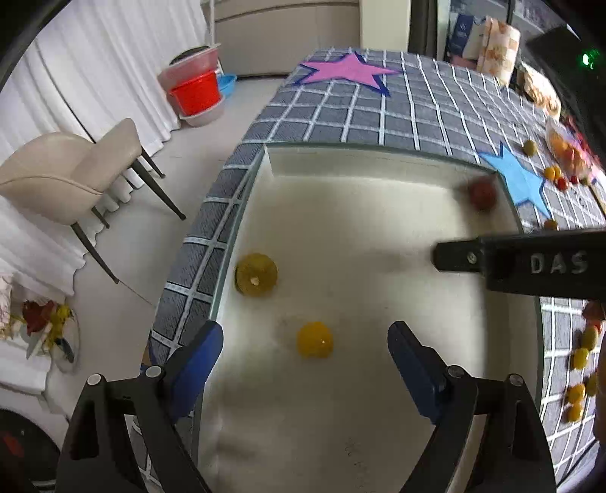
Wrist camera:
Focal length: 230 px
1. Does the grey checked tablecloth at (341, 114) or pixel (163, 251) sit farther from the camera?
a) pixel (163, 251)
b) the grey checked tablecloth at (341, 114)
a
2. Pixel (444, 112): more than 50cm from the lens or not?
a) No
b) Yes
a
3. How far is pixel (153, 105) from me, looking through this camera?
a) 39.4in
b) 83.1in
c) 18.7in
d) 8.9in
a
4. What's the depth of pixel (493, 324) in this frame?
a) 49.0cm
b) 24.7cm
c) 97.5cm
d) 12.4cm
d
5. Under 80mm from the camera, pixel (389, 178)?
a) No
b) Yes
a
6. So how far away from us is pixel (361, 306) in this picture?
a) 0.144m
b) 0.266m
a
